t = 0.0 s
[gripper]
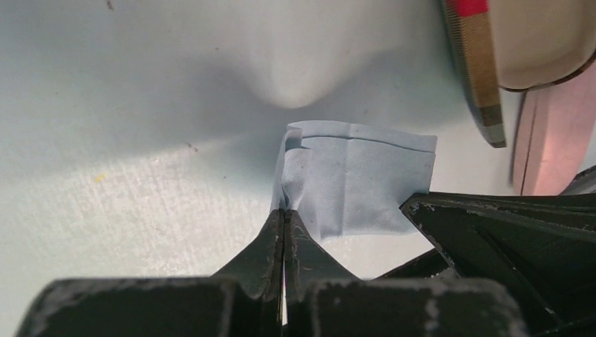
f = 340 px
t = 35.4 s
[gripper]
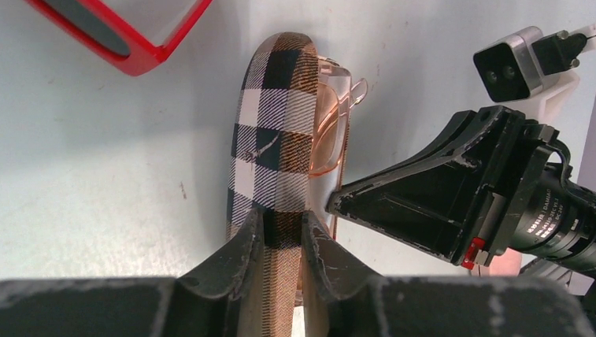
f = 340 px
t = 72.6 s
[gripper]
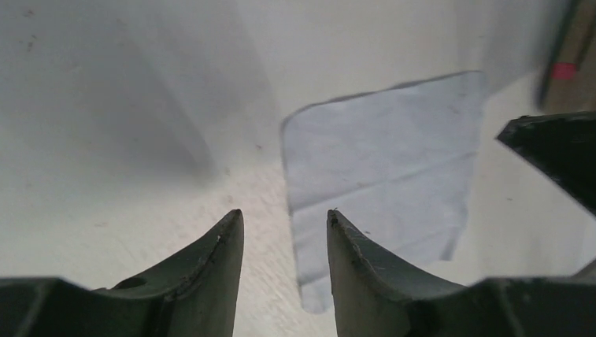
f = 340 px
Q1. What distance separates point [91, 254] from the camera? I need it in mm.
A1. 146 millimetres

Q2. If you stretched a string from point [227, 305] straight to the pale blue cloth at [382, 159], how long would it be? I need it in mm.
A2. 126 millimetres

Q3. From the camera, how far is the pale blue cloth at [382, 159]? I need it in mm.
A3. 196 millimetres

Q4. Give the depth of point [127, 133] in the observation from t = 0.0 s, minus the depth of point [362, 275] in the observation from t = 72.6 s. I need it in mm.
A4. 69 millimetres

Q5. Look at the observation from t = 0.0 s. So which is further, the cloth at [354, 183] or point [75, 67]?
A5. the cloth at [354, 183]

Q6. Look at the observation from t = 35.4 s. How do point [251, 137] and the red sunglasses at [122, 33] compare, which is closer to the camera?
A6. the red sunglasses at [122, 33]

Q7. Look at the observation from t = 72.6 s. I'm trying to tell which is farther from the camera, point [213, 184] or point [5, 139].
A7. point [213, 184]

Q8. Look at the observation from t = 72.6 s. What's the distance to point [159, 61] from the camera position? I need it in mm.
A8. 129 millimetres

